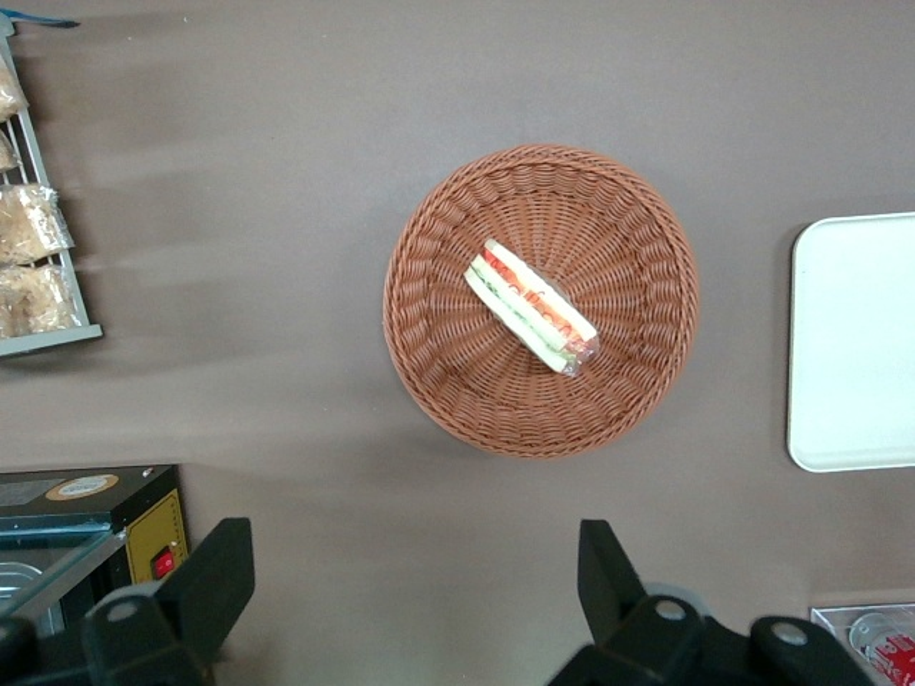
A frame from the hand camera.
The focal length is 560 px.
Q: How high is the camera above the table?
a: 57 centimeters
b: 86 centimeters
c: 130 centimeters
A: a
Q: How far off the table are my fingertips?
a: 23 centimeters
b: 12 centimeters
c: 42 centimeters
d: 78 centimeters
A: c
